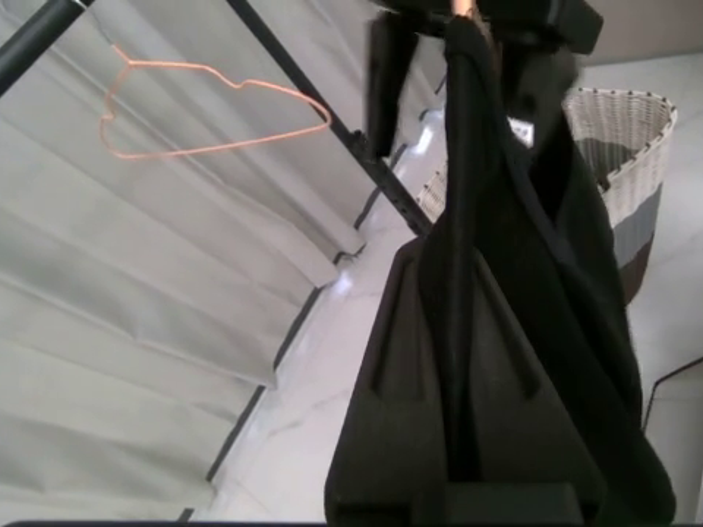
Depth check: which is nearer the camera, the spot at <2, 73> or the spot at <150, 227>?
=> spot at <2, 73>
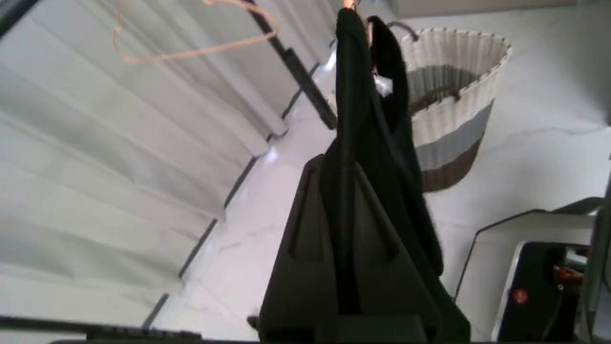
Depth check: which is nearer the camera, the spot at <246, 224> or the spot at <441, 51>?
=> spot at <441, 51>
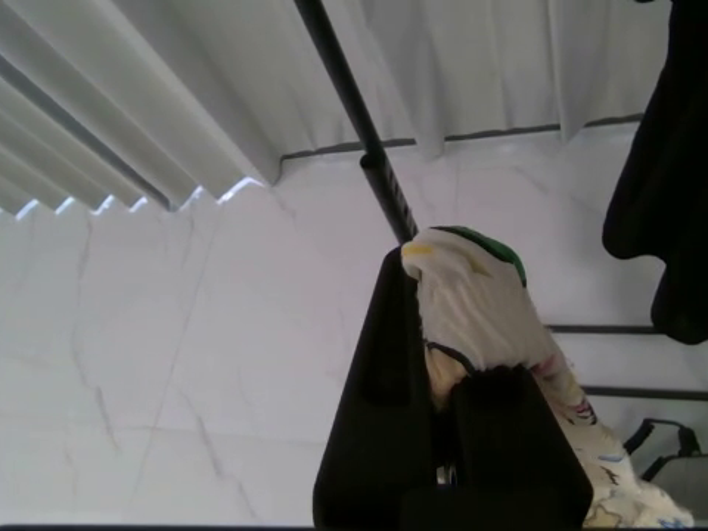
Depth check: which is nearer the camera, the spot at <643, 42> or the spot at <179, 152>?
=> spot at <643, 42>
